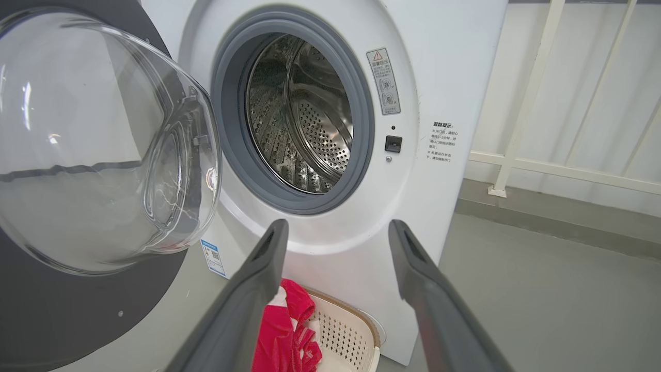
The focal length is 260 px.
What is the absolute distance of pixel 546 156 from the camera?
1107mm

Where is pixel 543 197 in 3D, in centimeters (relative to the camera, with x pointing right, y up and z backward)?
(99.7, 4.8, -114.3)

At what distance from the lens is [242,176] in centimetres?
55.3

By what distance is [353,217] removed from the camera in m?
0.45

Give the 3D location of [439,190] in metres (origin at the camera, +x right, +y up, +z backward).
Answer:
(0.150, 0.023, -0.343)

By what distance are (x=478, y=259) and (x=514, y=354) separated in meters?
0.36

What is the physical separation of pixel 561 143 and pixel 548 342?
0.90 m

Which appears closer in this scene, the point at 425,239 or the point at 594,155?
the point at 425,239

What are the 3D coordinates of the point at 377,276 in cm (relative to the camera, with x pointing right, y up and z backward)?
(8.8, -12.6, -46.0)

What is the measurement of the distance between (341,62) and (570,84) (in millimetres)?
1185

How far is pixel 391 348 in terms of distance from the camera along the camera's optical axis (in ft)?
1.73

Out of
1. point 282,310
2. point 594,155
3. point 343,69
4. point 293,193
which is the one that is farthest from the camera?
point 594,155

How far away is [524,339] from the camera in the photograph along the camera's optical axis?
2.001ft

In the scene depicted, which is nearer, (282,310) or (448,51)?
(448,51)

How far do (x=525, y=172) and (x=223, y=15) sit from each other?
1.37 meters

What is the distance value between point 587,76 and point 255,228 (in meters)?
1.36

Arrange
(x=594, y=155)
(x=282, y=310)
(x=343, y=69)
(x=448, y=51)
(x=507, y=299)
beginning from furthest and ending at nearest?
(x=594, y=155), (x=507, y=299), (x=282, y=310), (x=343, y=69), (x=448, y=51)

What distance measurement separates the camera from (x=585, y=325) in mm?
641

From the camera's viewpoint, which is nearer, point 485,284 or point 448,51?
point 448,51

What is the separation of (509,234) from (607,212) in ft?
1.55

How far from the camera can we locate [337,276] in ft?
1.67

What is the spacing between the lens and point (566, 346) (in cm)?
59.1

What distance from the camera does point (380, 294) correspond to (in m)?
0.48
